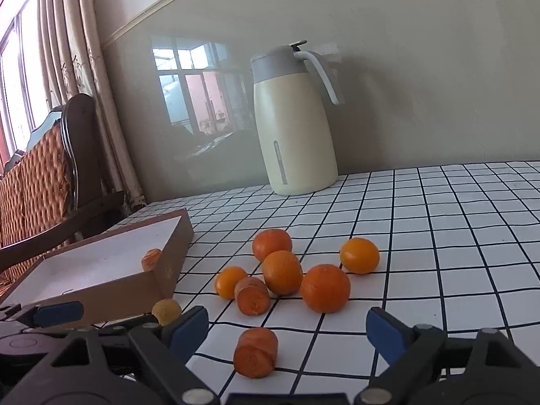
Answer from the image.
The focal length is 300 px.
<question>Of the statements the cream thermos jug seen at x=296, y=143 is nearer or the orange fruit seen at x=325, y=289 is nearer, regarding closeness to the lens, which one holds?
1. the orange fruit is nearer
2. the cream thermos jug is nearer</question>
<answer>1. the orange fruit is nearer</answer>
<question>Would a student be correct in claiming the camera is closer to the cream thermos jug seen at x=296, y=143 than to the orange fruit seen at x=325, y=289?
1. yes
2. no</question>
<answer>2. no</answer>
